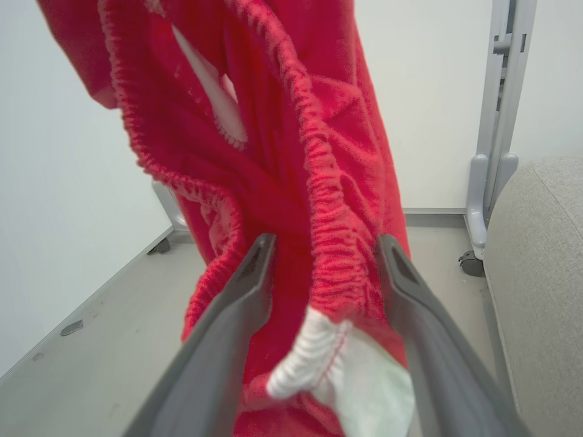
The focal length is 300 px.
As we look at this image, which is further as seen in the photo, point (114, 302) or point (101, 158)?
point (114, 302)

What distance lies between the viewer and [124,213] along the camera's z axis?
2.876 feet

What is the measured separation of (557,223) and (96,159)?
960 mm

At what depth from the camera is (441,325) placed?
0.228 ft

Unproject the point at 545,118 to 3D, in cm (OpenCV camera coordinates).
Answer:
(57.5, -22.9, 62.1)

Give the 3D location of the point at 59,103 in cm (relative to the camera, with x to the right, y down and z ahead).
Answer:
(-53.4, -26.5, 70.9)

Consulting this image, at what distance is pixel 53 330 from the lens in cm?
72.5

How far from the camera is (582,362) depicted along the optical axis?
0.236 metres

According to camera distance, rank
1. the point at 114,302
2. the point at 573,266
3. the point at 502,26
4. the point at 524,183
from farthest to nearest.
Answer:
the point at 114,302
the point at 502,26
the point at 524,183
the point at 573,266

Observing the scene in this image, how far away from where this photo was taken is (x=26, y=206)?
0.666m

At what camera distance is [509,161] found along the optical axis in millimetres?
685

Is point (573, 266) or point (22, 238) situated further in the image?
point (22, 238)

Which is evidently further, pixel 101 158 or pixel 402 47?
pixel 101 158

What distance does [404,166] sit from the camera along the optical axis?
79.3 centimetres

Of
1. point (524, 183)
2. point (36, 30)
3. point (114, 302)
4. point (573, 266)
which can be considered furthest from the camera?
point (114, 302)

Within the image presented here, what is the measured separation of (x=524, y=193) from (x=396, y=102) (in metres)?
0.399

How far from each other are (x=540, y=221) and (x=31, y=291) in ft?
3.163

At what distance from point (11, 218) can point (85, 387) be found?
393mm

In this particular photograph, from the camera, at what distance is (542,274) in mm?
322

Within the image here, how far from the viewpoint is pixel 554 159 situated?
16.73 inches

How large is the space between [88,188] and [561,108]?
113.6 centimetres

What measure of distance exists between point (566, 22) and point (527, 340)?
62.7cm

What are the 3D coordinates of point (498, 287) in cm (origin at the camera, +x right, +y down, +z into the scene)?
(33.6, 11.2, 45.6)
